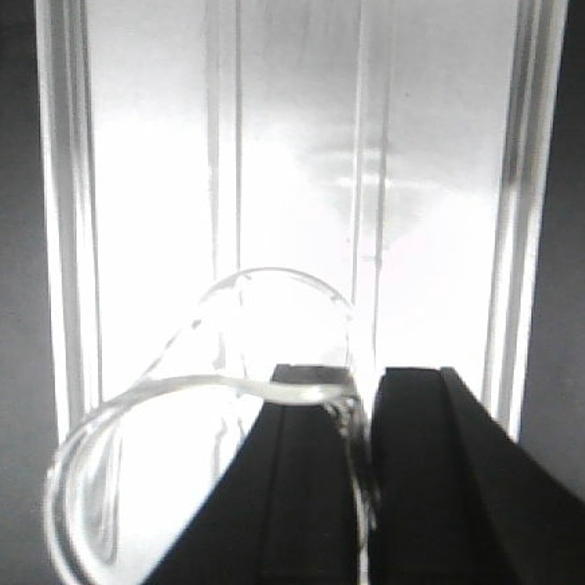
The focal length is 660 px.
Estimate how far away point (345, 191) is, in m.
0.206
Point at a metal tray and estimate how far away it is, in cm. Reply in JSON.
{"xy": [326, 109], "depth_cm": 20.1}
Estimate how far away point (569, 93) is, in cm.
20.4
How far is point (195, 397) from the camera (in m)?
0.203
